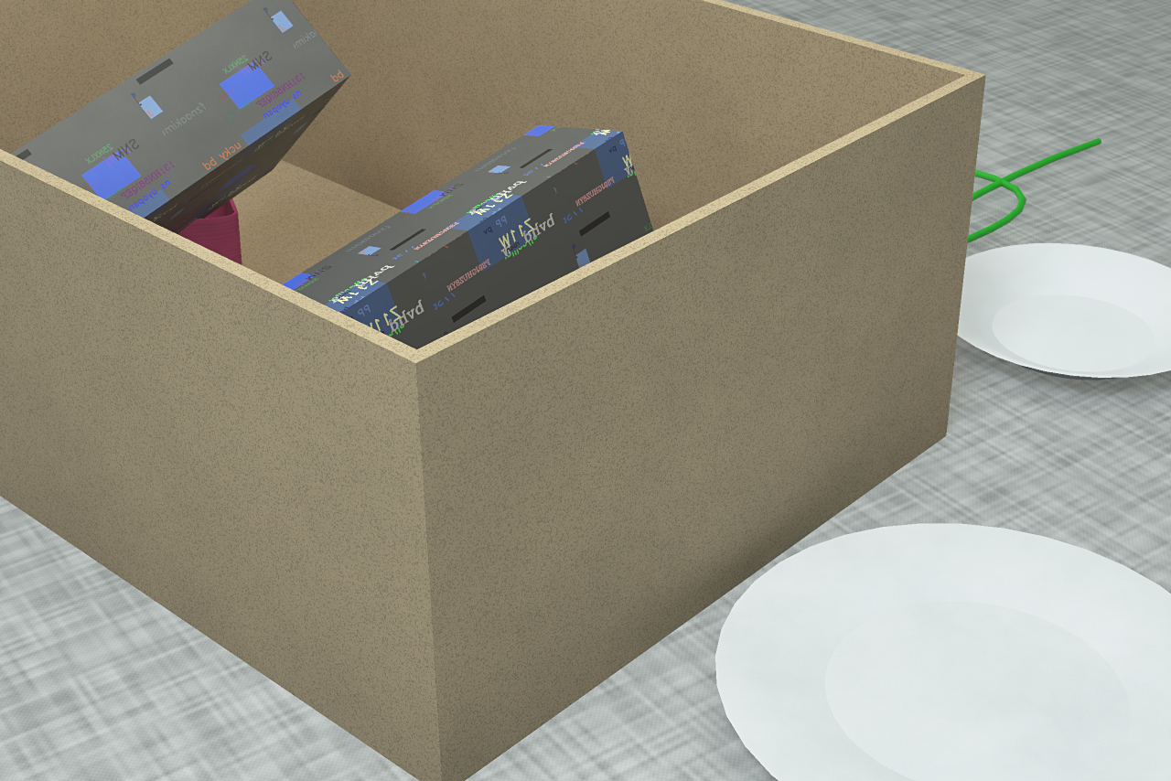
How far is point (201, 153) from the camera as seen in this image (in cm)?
97.8

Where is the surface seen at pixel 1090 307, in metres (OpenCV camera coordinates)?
(0.324, -0.053, 1.190)

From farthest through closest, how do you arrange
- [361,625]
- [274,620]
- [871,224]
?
[871,224]
[274,620]
[361,625]

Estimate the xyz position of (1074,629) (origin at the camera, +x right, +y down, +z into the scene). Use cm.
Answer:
(23.9, 11.7, 90.4)

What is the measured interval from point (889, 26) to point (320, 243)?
24.81 inches

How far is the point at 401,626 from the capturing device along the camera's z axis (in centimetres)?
78.3

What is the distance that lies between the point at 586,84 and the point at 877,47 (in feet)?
0.725

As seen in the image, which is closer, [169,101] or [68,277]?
[68,277]

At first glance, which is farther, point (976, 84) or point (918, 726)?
point (976, 84)

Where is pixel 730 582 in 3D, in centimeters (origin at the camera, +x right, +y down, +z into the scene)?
(7.3, 9.7, 93.8)

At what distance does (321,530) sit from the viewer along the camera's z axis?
797 millimetres

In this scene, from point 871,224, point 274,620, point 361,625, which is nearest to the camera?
point 361,625

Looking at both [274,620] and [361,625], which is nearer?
[361,625]

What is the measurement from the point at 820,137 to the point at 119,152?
381mm

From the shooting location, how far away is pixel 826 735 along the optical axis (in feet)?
2.740

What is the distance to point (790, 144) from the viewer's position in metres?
1.052

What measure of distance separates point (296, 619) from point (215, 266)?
172 mm

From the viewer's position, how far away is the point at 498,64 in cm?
119.5

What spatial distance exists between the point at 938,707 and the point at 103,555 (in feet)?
1.407

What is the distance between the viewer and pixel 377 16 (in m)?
1.260

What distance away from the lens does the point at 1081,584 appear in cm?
92.4

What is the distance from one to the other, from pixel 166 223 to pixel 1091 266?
0.594 meters

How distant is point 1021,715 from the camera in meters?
0.851
